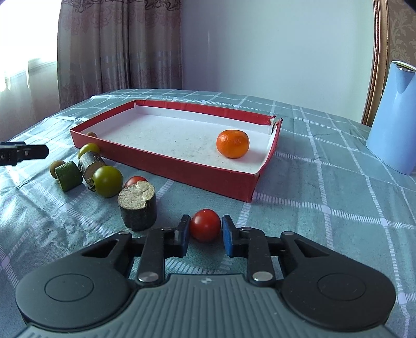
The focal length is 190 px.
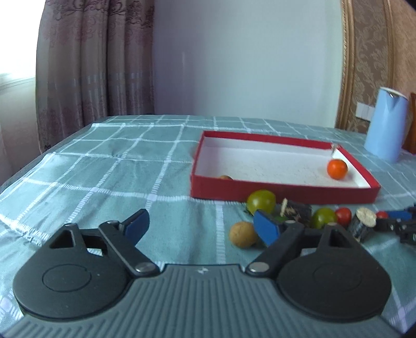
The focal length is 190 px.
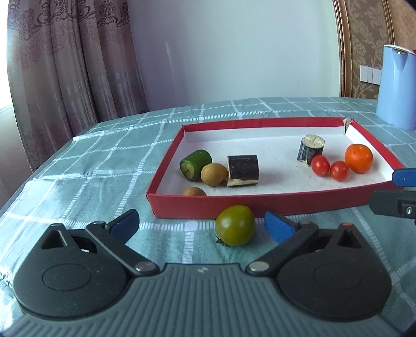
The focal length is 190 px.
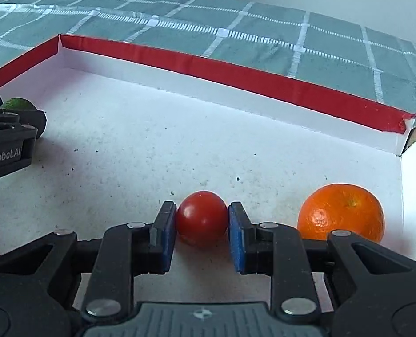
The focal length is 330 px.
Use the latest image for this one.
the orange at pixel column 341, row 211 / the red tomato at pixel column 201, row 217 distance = 64 millimetres
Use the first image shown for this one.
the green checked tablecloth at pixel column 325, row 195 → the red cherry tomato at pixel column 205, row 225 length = 159 millimetres
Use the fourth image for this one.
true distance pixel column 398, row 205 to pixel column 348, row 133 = 65 millimetres
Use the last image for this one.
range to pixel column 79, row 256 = 87 millimetres
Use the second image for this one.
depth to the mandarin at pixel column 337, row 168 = 291 millimetres
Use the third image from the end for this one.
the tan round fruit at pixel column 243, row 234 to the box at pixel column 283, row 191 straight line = 92 millimetres
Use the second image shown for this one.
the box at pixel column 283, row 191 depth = 231 millimetres
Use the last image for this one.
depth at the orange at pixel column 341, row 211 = 146 millimetres
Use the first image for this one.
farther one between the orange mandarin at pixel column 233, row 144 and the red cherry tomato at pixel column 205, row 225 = the orange mandarin
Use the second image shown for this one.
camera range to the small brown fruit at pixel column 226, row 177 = 257 millimetres
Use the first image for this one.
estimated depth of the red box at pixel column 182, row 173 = 209 millimetres
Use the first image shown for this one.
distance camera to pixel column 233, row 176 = 185 millimetres
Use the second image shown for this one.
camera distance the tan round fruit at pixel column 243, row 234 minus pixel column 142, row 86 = -1037 millimetres
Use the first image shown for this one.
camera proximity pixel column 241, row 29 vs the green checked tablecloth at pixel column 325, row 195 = the green checked tablecloth at pixel column 325, row 195
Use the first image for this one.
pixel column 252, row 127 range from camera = 338 millimetres
